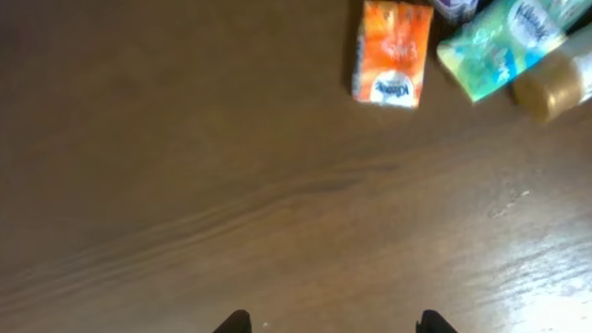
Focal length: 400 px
From the surface at (x=389, y=276) to the surface at (x=349, y=73) it is 19 centimeters.
The camera is separated from the surface at (x=349, y=73) by 35 centimeters.
In camera coordinates, the surface at (x=48, y=239) has a depth of 41 centimeters.
The surface at (x=333, y=75) has a depth from the camera of 35 centimeters.
Relative to the camera, the surface at (x=389, y=250) sits at a depth of 36 centimeters.
The segment joining the surface at (x=242, y=21) and the surface at (x=48, y=239) has a length of 29 centimeters.
